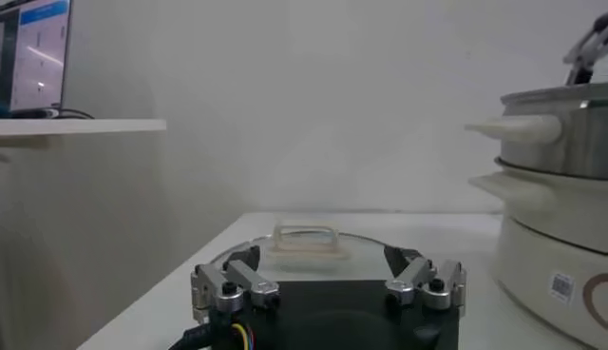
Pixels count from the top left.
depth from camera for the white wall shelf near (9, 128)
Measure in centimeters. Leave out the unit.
31.8
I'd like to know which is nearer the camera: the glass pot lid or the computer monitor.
glass pot lid
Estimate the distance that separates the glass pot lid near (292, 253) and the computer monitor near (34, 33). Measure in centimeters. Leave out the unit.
69.0
